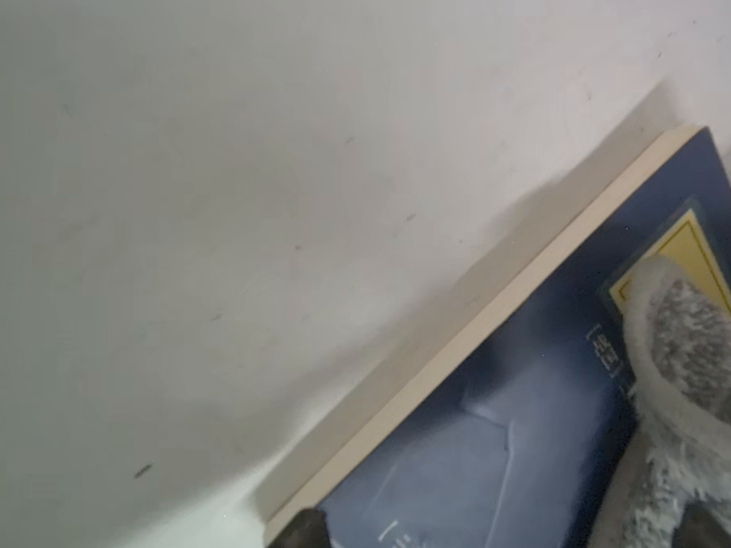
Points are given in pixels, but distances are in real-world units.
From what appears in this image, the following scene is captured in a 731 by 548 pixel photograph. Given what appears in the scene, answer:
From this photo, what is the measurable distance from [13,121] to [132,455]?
5.7cm

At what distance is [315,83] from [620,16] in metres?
0.07

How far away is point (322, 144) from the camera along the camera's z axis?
0.358ft

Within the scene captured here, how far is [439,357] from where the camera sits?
0.12 meters

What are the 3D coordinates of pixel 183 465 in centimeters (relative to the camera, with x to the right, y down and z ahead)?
(-3.2, 3.4, 11.8)

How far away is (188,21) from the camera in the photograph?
0.10 m

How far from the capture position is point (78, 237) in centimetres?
10.5

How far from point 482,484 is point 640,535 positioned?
4.3cm

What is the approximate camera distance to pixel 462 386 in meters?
0.12

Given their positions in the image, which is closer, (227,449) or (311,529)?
(311,529)

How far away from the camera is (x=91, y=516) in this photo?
11.6 cm

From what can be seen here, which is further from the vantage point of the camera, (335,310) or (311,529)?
(335,310)

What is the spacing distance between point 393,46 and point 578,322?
0.236 ft

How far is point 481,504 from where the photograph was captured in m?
0.13

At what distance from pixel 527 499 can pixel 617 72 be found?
0.10m

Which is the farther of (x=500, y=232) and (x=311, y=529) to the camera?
(x=500, y=232)

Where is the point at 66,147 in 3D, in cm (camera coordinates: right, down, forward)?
(-4.6, -2.0, 10.2)

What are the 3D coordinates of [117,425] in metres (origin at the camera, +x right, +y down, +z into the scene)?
(-0.042, 0.025, 0.113)

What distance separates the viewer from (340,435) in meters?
0.12

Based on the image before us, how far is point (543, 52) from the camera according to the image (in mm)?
113

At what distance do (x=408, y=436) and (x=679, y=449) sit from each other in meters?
0.06
